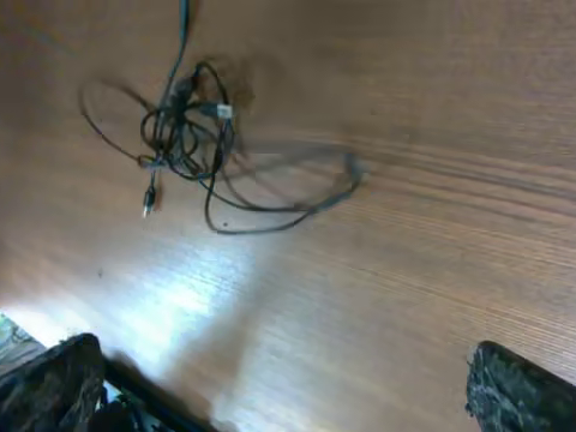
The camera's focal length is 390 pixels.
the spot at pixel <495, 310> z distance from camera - 267mm
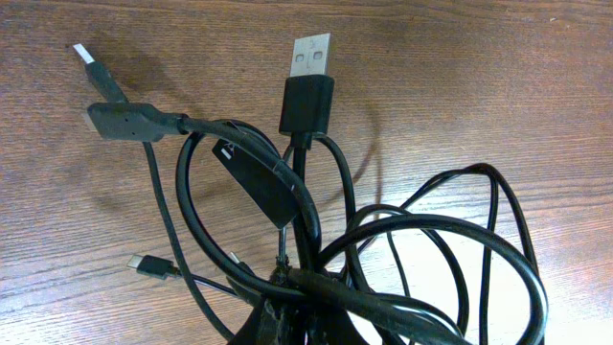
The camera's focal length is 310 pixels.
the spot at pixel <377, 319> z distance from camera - 71mm
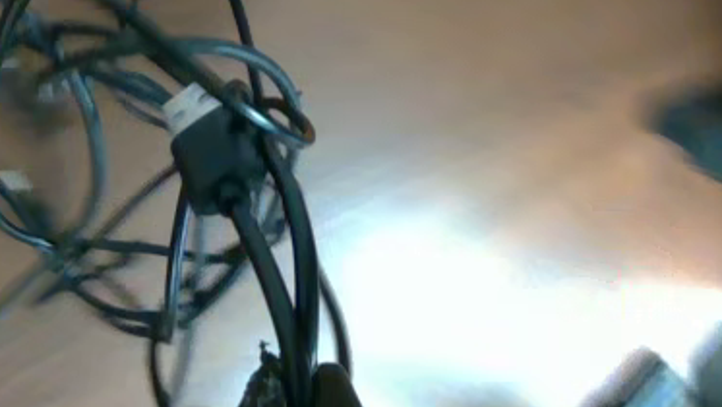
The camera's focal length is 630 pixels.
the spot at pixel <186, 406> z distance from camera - 356mm
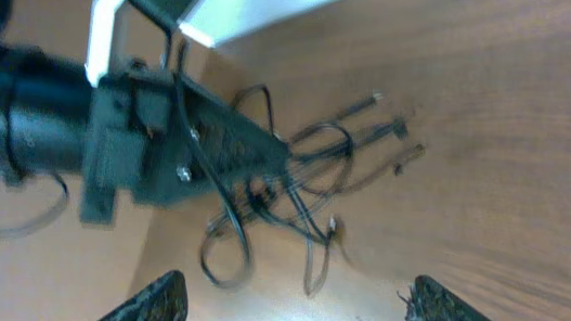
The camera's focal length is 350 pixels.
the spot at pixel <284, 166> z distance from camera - 217mm
